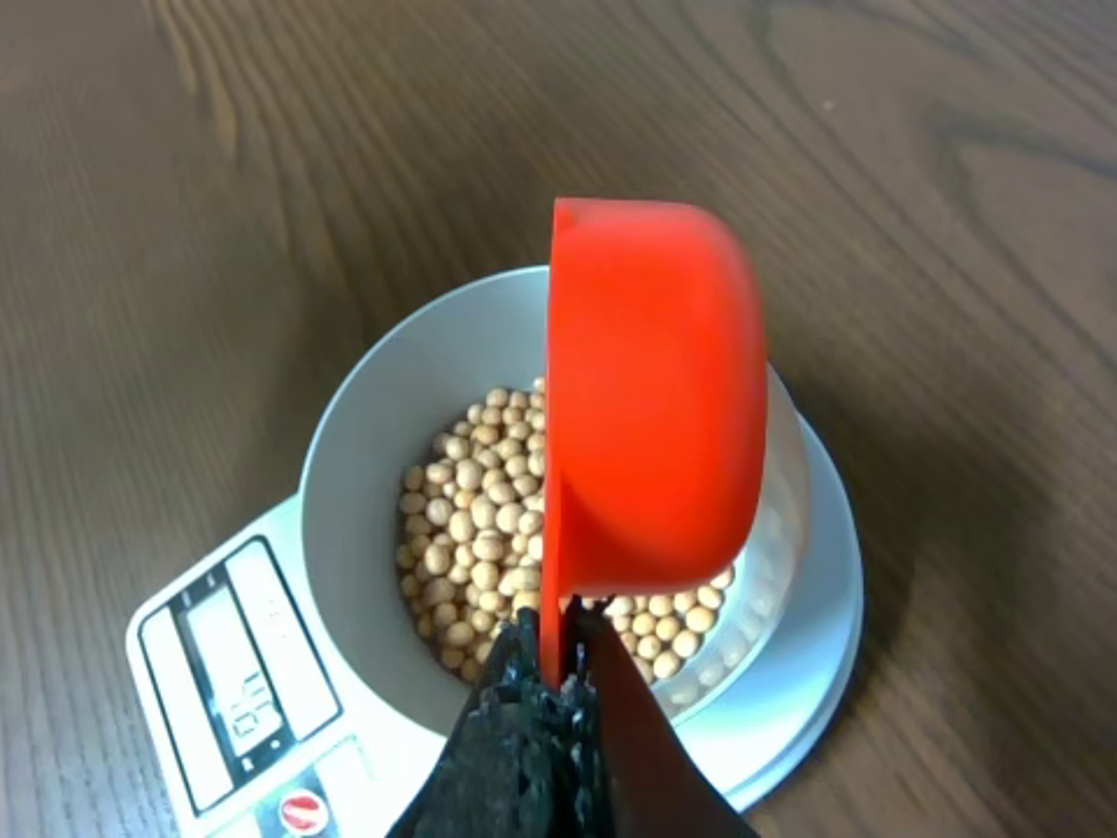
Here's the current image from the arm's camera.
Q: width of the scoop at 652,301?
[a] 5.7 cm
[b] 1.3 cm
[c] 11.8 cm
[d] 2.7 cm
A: [d] 2.7 cm
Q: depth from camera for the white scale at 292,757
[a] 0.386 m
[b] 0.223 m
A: [b] 0.223 m
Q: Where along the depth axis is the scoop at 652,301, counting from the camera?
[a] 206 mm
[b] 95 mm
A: [b] 95 mm
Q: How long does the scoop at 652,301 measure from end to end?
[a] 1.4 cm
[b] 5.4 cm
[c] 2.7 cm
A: [b] 5.4 cm
